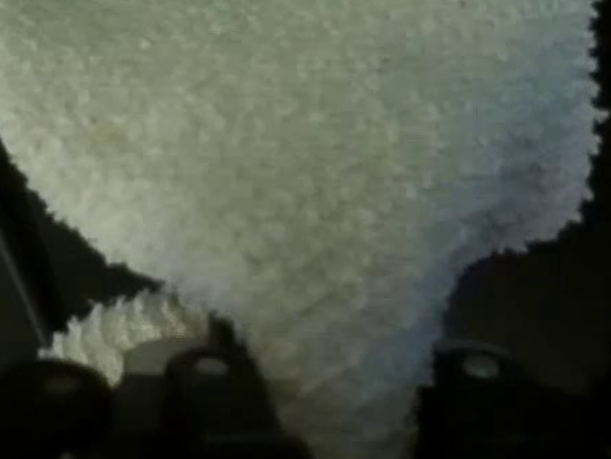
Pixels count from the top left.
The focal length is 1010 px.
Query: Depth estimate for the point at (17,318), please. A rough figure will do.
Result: 369 mm
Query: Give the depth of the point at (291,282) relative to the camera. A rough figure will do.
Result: 133 mm
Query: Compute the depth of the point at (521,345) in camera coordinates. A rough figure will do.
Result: 388 mm
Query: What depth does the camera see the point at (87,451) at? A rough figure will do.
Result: 119 mm
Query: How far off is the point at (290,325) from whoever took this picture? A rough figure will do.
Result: 133 mm
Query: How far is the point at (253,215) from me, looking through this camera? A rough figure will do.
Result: 134 mm
